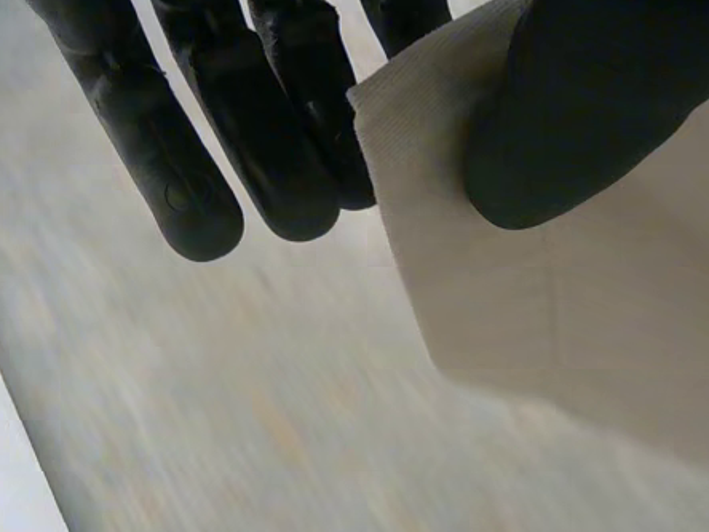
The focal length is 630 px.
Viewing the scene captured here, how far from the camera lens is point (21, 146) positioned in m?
0.842

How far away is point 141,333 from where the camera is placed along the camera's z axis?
0.684 meters

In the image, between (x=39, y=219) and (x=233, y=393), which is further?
(x=39, y=219)

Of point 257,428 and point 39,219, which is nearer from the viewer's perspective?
point 257,428

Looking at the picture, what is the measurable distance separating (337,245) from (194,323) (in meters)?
0.174

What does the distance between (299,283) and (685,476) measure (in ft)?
1.268

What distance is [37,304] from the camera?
0.739m

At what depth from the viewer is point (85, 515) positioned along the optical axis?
62.6 centimetres

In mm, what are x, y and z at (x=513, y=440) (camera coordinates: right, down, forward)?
(136, 149, 537)

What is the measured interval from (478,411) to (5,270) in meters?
0.590

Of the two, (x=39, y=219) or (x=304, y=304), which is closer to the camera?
(x=304, y=304)

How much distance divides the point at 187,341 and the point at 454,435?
29.4 centimetres

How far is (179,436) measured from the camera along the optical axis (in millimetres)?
628

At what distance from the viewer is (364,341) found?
23.95 inches

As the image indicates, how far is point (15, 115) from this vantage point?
2.846 feet

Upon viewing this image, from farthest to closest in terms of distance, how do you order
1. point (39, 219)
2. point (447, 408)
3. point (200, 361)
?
point (39, 219), point (200, 361), point (447, 408)

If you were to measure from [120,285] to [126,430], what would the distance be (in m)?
0.165

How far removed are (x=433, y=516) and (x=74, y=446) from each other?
0.378 metres

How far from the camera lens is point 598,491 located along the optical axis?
0.505 meters

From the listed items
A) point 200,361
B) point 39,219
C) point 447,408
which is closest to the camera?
point 447,408

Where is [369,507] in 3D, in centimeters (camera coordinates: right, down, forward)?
(1.3, 21.0, 55.2)

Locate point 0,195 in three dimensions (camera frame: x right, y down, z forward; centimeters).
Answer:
(-46.0, -9.2, 81.8)

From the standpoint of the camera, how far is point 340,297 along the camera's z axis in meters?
0.633
